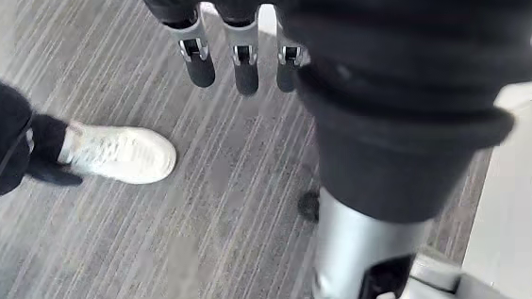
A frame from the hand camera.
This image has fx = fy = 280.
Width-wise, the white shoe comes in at 10 centimeters.
